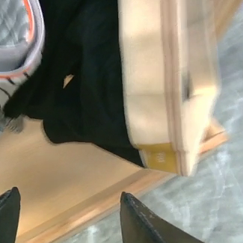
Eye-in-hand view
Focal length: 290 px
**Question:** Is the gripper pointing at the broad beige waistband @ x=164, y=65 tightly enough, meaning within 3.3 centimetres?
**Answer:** nope

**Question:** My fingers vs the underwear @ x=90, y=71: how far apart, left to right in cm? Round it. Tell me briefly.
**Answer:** Probably 1 centimetre right.

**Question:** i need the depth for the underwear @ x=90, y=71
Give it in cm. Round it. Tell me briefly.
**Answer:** Looks like 17 centimetres.

